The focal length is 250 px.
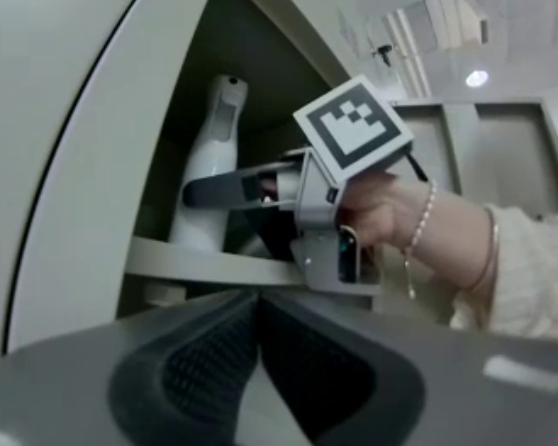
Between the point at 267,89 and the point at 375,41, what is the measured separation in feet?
1.055

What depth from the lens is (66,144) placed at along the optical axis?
0.056m

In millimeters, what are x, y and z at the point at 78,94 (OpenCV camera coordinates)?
(-61, -37, 57)

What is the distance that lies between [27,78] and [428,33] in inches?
207.52

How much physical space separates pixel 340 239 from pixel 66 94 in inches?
7.36

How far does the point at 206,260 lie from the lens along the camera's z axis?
160mm

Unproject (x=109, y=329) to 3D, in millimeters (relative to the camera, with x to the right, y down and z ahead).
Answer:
(-52, 37, 72)

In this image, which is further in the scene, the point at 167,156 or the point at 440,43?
the point at 440,43

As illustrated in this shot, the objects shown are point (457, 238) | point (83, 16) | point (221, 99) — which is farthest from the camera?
point (221, 99)

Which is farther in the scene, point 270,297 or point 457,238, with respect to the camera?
point 457,238

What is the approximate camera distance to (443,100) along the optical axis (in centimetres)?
27.3

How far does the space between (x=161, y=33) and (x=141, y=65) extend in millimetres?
20

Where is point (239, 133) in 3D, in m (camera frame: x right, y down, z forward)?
(-0.071, -0.165, 0.446)

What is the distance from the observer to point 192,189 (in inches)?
8.42

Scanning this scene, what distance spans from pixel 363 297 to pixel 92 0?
31.1cm

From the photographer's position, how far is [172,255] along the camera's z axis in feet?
0.454

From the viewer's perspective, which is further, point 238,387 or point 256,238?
point 256,238

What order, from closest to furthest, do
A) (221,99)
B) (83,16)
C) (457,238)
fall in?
(83,16), (457,238), (221,99)

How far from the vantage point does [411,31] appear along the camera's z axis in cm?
333.3

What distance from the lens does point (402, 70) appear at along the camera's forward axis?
156.65 inches

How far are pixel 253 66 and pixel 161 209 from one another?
1.121ft

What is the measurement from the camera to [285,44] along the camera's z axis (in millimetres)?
230

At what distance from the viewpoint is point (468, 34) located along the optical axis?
3.226 meters
